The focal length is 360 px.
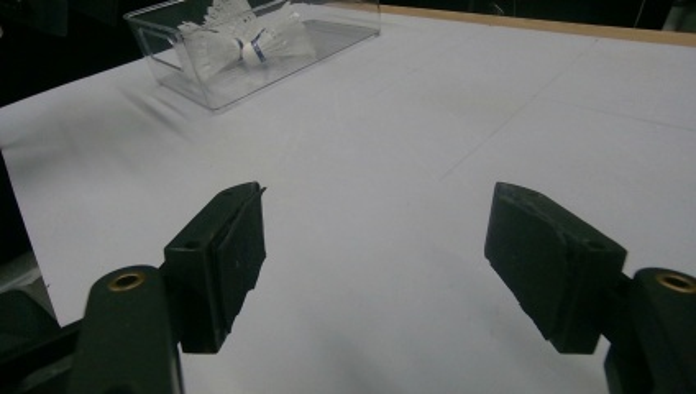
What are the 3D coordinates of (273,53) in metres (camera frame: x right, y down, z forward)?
(-0.082, -0.160, 0.396)

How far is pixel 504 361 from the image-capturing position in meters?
0.141

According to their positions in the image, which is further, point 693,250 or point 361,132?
point 361,132

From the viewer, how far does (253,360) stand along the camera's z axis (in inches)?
6.10

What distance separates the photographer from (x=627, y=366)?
0.204 feet

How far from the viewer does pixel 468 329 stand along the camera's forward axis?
153 mm

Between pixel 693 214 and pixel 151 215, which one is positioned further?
pixel 151 215

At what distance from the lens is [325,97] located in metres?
0.338

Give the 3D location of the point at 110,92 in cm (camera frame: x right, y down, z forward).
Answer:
(-27.9, -12.3, 41.9)

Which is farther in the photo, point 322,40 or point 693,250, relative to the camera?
point 322,40

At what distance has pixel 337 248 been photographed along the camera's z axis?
7.73 inches

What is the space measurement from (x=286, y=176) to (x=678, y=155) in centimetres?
24.9

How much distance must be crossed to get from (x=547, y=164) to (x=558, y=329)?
18.0 cm

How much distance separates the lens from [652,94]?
0.271 metres

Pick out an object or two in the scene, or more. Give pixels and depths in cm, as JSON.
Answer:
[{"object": "box", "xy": [197, 84], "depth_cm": 33.4}]

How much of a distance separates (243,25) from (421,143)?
0.212m

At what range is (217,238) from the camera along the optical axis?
7.4cm

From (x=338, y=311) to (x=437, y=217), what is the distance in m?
0.079
